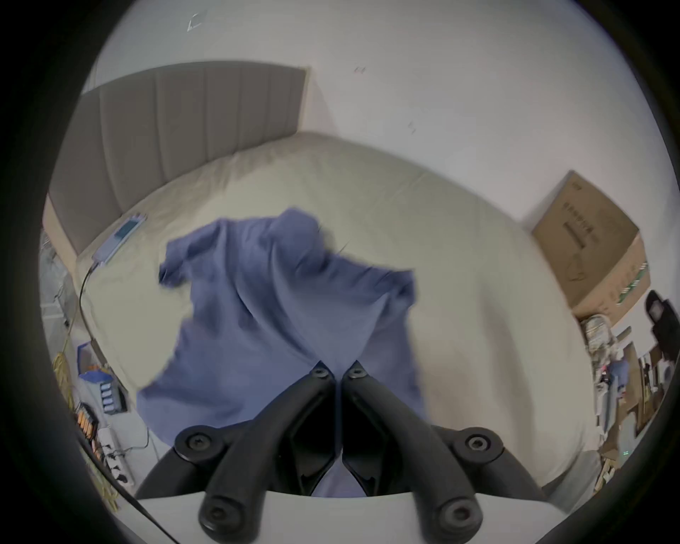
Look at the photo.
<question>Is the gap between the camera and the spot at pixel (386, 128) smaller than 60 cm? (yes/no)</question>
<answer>No</answer>
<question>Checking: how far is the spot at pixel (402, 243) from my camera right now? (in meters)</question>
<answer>About 0.388 m</answer>
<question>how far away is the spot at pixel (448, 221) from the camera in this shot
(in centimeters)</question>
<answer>About 51.3 cm</answer>
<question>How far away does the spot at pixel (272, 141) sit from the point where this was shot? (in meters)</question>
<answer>About 0.735 m</answer>
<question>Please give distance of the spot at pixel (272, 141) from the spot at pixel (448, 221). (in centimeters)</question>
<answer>About 78.7 cm</answer>
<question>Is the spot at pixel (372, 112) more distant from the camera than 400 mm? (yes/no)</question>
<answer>Yes</answer>
